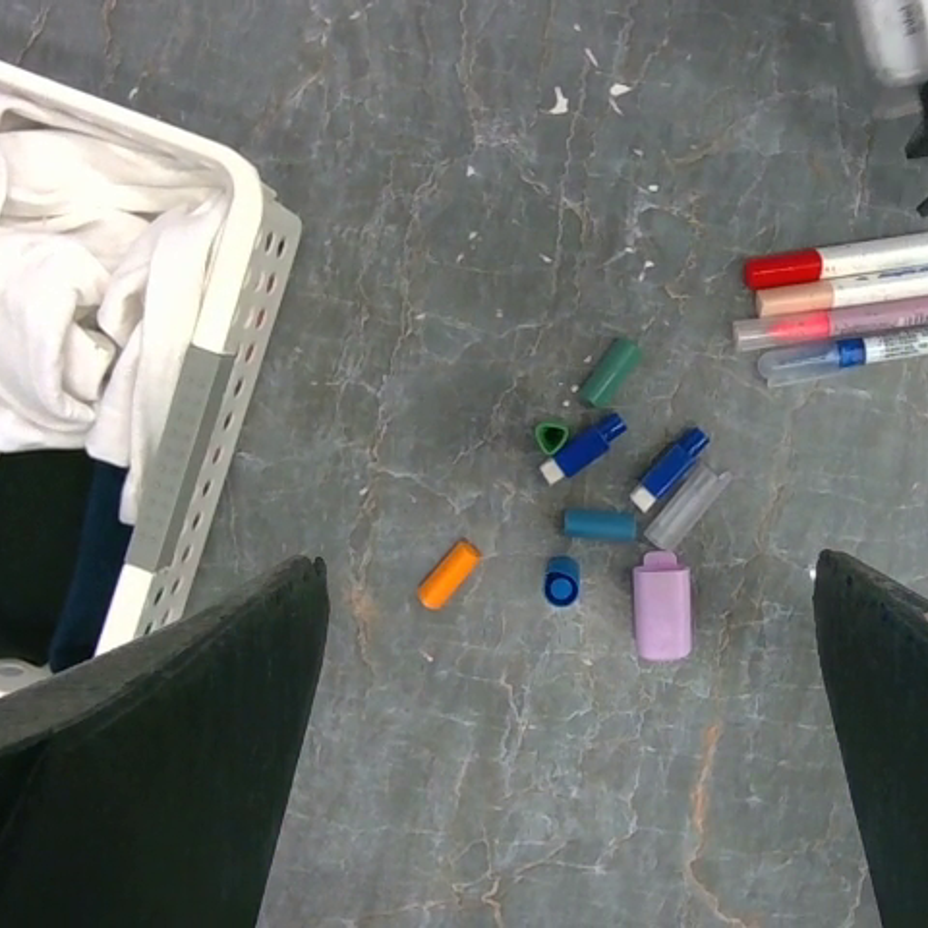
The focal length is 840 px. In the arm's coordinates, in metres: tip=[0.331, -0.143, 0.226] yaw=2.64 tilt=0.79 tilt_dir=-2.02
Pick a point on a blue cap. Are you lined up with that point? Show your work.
Blue cap: pixel (561, 584)
Going straight down, the gripper lands at: (594, 465)
Offset right in the picture ≈ -0.013 m
Offset up in the picture ≈ -0.047 m
Picture right, in the arm's axes = (cos(yaw), sin(yaw)) = (cos(2.64), sin(2.64)) = (-0.877, 0.481)
Picture up, in the arm's axes = (-sin(yaw), cos(yaw)) = (-0.481, -0.877)
Move = offset right × picture right + offset up × picture up = -0.013 × (-0.877, 0.481) + (-0.047) × (-0.481, -0.877) = (0.034, 0.035) m
New position = tip + move = (0.331, -0.143) + (0.034, 0.035) = (0.365, -0.108) m
Length of the move = √(0.034² + 0.035²) = 0.049 m
Lined up (within 0.02 m)? 0.049 ≥ 0.02, so no
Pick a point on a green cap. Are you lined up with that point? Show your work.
Green cap: pixel (617, 362)
Going straight down, the gripper lands at: (594, 465)
Offset right in the picture ≈ 0.010 m
Offset up in the picture ≈ 0.043 m
Picture right, in the arm's axes = (cos(yaw), sin(yaw)) = (cos(2.64), sin(2.64)) = (-0.877, 0.481)
Picture up, in the arm's axes = (-sin(yaw), cos(yaw)) = (-0.481, -0.877)
Move = offset right × picture right + offset up × picture up = 0.010 × (-0.877, 0.481) + 0.043 × (-0.481, -0.877) = (-0.029, -0.033) m
New position = tip + move = (0.331, -0.143) + (-0.029, -0.033) = (0.302, -0.176) m
Length of the move = √((-0.029)² + (-0.033)²) = 0.044 m
Lined up (within 0.02 m)? 0.044 ≥ 0.02, so no
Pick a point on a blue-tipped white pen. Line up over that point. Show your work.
Blue-tipped white pen: pixel (795, 366)
Going straight down, the gripper lands at: (594, 465)
Offset right in the picture ≈ 0.084 m
Offset up in the picture ≈ 0.042 m
Picture right, in the arm's axes = (cos(yaw), sin(yaw)) = (cos(2.64), sin(2.64)) = (-0.877, 0.481)
Picture up, in the arm's axes = (-sin(yaw), cos(yaw)) = (-0.481, -0.877)
Move = offset right × picture right + offset up × picture up = 0.084 × (-0.877, 0.481) + 0.042 × (-0.481, -0.877) = (-0.094, 0.004) m
New position = tip + move = (0.331, -0.143) + (-0.094, 0.004) = (0.237, -0.139) m
Length of the move = √((-0.094)² + 0.004²) = 0.094 m
Lined up before moving (within 0.02 m)? 0.094 ≥ 0.02, so no
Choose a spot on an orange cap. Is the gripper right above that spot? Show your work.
Orange cap: pixel (459, 561)
Going straight down, the gripper lands at: (594, 465)
Offset right in the picture ≈ -0.058 m
Offset up in the picture ≈ -0.042 m
Picture right, in the arm's axes = (cos(yaw), sin(yaw)) = (cos(2.64), sin(2.64)) = (-0.877, 0.481)
Picture up, in the arm's axes = (-sin(yaw), cos(yaw)) = (-0.481, -0.877)
Move = offset right × picture right + offset up × picture up = -0.058 × (-0.877, 0.481) + (-0.042) × (-0.481, -0.877) = (0.071, 0.009) m
New position = tip + move = (0.331, -0.143) + (0.071, 0.009) = (0.402, -0.134) m
Length of the move = √(0.071² + 0.009²) = 0.072 m
Lined up (within 0.02 m)? 0.072 ≥ 0.02, so no
